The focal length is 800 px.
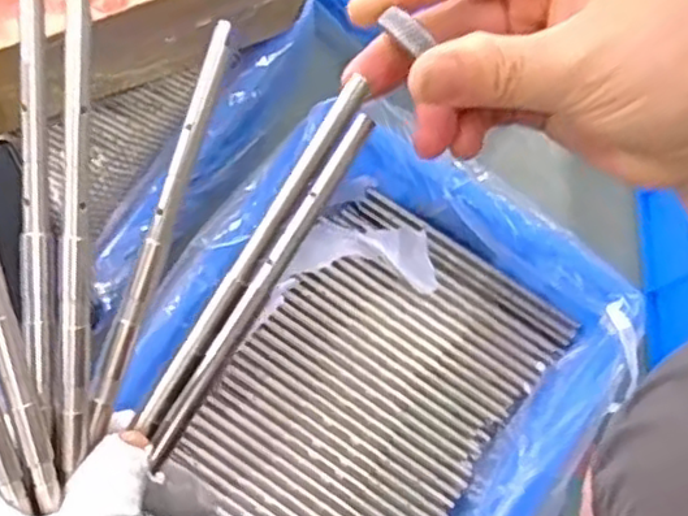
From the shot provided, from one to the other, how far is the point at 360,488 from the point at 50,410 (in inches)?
17.40

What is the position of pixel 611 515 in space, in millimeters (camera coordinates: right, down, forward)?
(131, 128, 408)

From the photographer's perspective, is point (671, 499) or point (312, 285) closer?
point (671, 499)

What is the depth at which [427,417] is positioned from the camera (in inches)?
26.47

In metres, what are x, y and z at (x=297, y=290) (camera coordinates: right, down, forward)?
(-0.041, 0.028, 0.683)

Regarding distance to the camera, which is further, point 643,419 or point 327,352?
point 327,352

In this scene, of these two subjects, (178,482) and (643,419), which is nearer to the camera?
(178,482)

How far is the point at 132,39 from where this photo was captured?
2.008 ft

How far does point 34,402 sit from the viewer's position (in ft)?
0.760

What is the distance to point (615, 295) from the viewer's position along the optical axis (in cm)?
64.0

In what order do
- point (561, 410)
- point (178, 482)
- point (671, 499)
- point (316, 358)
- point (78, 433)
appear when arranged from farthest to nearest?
point (316, 358) > point (561, 410) > point (671, 499) > point (178, 482) > point (78, 433)

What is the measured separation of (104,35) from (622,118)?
1.507 feet

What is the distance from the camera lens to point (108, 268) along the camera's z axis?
0.609 meters

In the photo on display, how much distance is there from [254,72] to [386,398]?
289 millimetres

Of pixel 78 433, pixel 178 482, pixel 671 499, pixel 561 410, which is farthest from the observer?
pixel 561 410

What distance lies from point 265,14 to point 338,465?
14.37 inches

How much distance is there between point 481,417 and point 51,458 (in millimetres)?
495

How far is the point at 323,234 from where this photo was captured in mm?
706

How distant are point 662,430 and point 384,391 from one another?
313 mm

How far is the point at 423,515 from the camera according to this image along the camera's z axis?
648mm

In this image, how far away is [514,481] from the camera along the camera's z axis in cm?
59.9

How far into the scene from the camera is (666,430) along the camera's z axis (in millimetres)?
381

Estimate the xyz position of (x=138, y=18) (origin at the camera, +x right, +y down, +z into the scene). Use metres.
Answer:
(-0.158, -0.183, 0.608)
